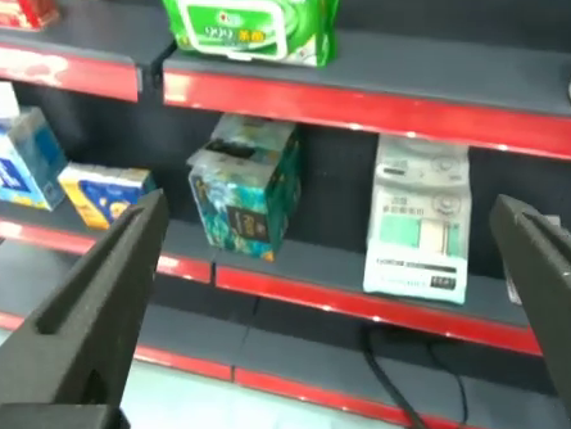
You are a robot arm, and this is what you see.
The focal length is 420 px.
- Compute the depth of the spot at pixel x=136, y=50 in camera coordinates. Answer in a sentence.
- Its depth is about 50.7 centimeters.
- what is distance of the spot at pixel x=452, y=37 to the camera
Tell me briefly.
- 53.0 centimeters from the camera.
- Which sits closer to the camera, the spot at pixel x=266, y=379 or the spot at pixel x=483, y=55, in this frame? Answer in a sentence.
- Pretty sure it's the spot at pixel x=483, y=55.
- Compute the depth of the spot at pixel x=253, y=302 in camera coordinates. Answer in a sentence.
- It's 110.1 centimeters away.
- Say the depth of the spot at pixel x=392, y=118. Answer in a sentence.
- It's roughly 45.3 centimeters from the lens.
- Work out how far the spot at pixel x=8, y=294 is from the camera's viewpoint. Tell me briefly.
- Estimated at 114.8 centimeters.
- how far the spot at pixel x=136, y=50 from the spot at pixel x=266, y=379
Tell me briefly.
- Close to 76.7 centimeters.
- If I drew a straight line from the spot at pixel x=483, y=55 to the spot at pixel x=452, y=37, how long would it be? Tell me briefly.
- Looks like 5.3 centimeters.
